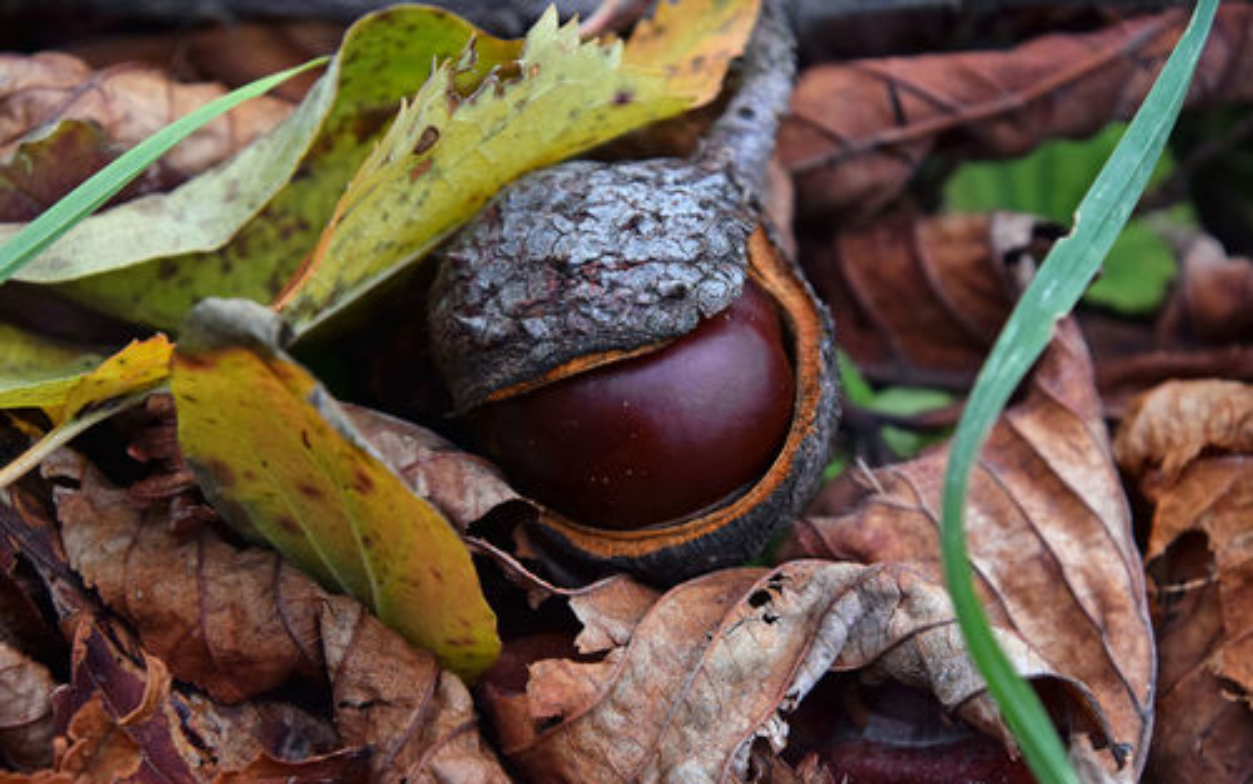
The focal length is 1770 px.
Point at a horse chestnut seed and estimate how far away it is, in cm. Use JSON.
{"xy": [652, 424], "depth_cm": 18.7}
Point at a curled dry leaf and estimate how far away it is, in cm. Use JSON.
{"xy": [1028, 537], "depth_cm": 19.9}
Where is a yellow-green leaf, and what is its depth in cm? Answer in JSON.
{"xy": [327, 497], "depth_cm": 17.3}
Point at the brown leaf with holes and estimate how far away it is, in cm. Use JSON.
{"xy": [725, 667], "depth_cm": 17.8}
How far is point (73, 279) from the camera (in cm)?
19.2
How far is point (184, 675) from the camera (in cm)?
17.7
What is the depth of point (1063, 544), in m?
0.197
